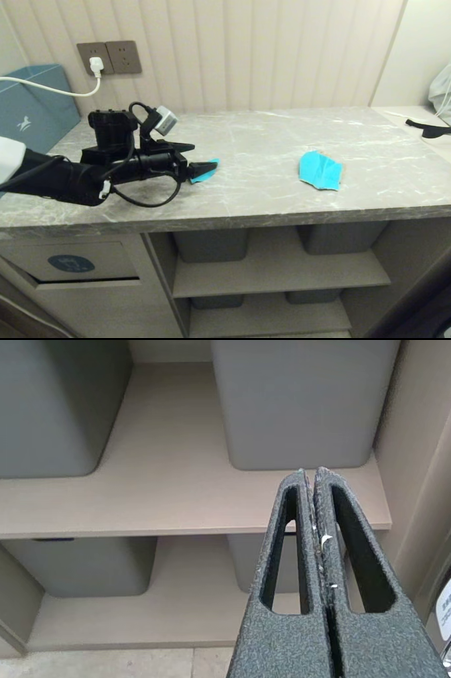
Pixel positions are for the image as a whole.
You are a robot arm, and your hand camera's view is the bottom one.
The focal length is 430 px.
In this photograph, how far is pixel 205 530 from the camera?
2.121ft

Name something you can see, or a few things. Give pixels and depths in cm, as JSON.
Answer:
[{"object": "grey tubs", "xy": [301, 370], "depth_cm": 53.8}]

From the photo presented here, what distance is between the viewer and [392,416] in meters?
0.58

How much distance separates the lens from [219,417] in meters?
0.80

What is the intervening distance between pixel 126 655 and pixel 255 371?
712 millimetres

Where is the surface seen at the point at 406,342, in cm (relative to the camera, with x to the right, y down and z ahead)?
(22.7, -20.9, 50.8)

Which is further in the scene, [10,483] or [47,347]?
[10,483]

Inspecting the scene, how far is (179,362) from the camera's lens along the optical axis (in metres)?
0.93

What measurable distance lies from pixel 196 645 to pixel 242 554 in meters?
0.26

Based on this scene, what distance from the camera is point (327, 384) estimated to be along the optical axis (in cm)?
55.5

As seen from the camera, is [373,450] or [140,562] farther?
[140,562]

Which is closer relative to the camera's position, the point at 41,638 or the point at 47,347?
the point at 47,347

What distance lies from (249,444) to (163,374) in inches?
13.85

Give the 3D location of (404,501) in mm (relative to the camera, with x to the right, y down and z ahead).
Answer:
(240, -10, 549)

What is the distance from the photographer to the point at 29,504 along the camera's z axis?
0.70m

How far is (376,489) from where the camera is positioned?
65.7cm

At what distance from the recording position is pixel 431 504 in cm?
49.8

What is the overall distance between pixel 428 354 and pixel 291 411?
0.20 m
